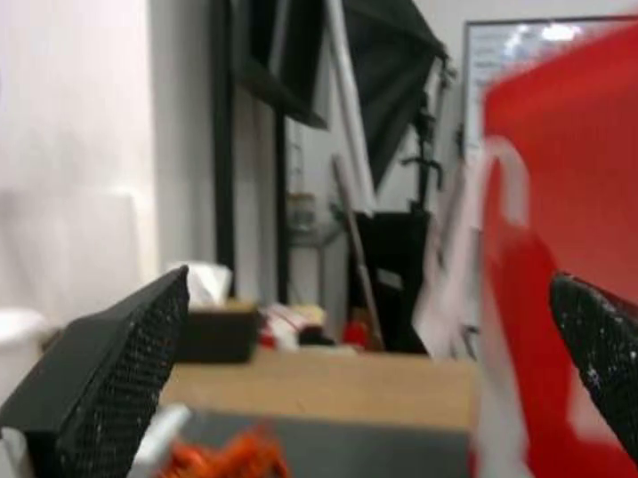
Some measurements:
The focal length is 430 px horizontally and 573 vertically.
### Camera distance of pixel 275,310?
The scene depth at pixel 275,310 is 56.7 in.

### From the camera's point of view, is pixel 636,271 or pixel 442,399 farther away?
Comparing pixel 636,271 and pixel 442,399, the more distant object is pixel 442,399.

### distance from camera to pixel 76,295?
From the lens, pixel 76,295 is about 35.0 in away.

### Measure the straight-line distance from pixel 31,209 to pixel 252,122.
The real-world distance between pixel 31,209 and pixel 252,122 is approximately 21.8 in.

### how far away is pixel 275,310 from pixel 442,399
Pixel 275,310 lies at a distance from pixel 442,399 of about 34.2 in.

### What's the straight distance from pixel 76,295 over to pixel 567,83?
The 3D distance between pixel 76,295 and pixel 567,83 comes to 36.7 in.

